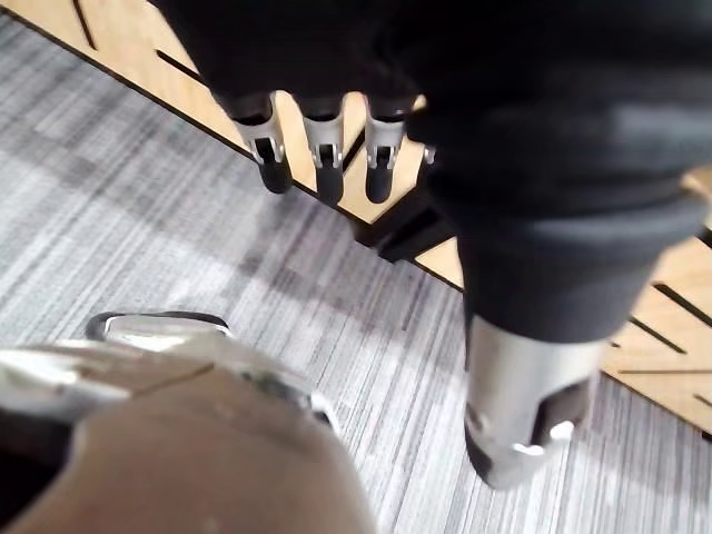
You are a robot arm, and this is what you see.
1. How far from the camera would you say point column 254, row 210 is (centimeters)?
67.3
2. Quick one: depth of point column 394, row 372 (centimeters)?
72.7
3. Need depth of point column 89, row 369 from the camera. (Unit: centimeters)
12.6
